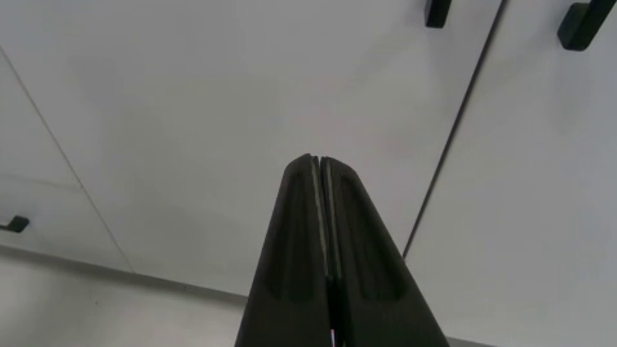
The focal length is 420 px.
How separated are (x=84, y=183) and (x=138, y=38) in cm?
23.7

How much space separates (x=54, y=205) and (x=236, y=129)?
316 mm

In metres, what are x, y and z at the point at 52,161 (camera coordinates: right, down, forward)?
(-0.284, -0.013, 0.453)

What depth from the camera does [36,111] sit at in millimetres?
393

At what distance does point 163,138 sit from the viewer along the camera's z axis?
0.39 m

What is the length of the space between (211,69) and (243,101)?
0.04 meters

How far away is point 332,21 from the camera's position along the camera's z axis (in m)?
0.28

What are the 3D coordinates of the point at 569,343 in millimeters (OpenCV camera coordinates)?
(341, 223, 559)

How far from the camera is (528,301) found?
49.8 cm

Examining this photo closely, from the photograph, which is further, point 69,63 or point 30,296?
point 30,296

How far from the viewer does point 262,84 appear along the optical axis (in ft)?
1.07

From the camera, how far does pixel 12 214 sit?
0.57 metres

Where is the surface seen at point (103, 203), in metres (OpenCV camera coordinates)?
(-0.246, 0.036, 0.495)

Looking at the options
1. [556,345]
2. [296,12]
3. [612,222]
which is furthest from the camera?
[556,345]

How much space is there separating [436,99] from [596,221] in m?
0.20

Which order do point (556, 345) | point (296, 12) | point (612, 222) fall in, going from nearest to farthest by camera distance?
point (296, 12) < point (612, 222) < point (556, 345)

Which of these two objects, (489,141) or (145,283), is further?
(145,283)

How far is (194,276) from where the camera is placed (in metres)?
0.60

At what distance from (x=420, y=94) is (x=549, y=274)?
10.74 inches

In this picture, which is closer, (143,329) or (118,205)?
(118,205)

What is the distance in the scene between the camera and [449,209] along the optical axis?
400 mm

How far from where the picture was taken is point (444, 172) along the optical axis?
1.200 feet

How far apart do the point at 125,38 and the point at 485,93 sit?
26.4 cm
